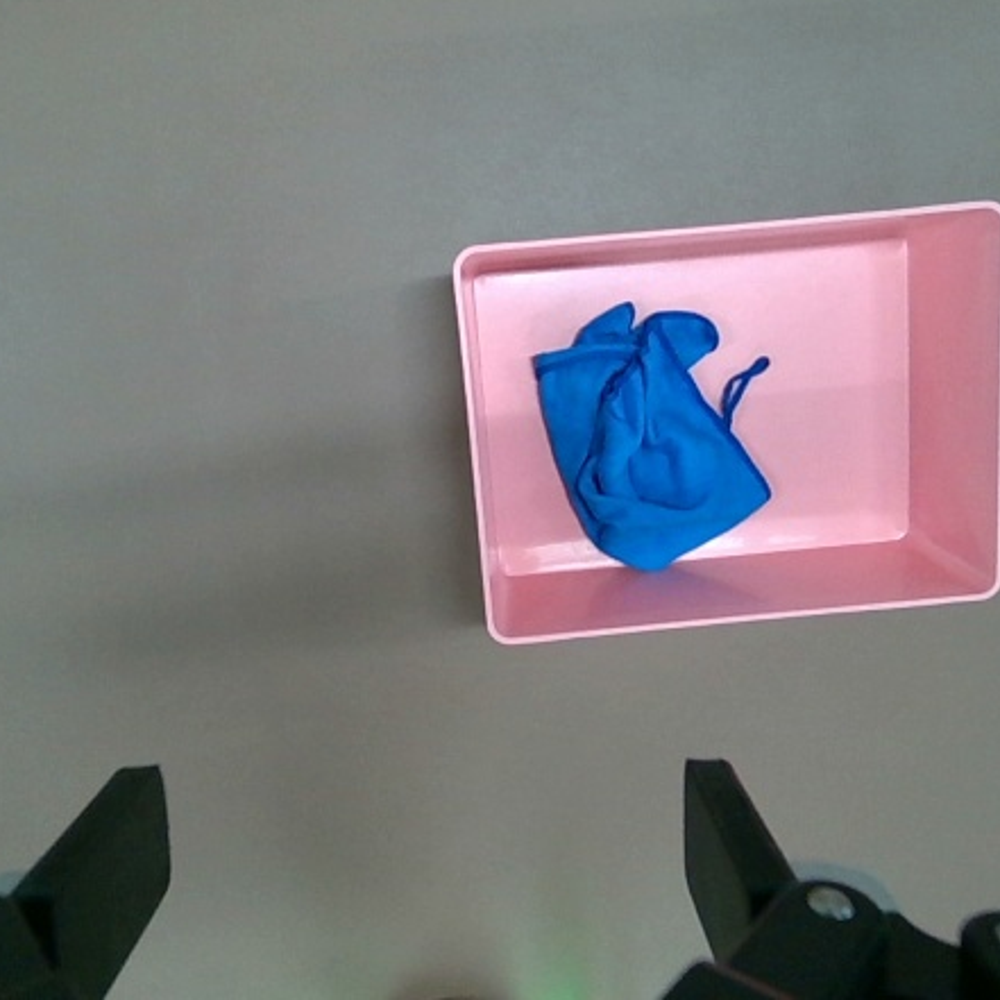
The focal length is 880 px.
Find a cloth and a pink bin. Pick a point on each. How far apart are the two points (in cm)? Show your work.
Cloth: at (656, 472), depth ~ 58.7 cm
Pink bin: at (869, 427), depth ~ 61.1 cm
Difference across the image ~ 15.7 cm
Depth difference = 61.1 - 58.7 = 2.4 cm
Distance = sqrt(difference across the image**2 + depth difference**2) = sqrt(15.7**2 + 2.4**2) = 15.9 cm
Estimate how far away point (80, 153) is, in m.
0.576
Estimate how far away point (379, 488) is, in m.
0.621
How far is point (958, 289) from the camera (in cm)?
53.8
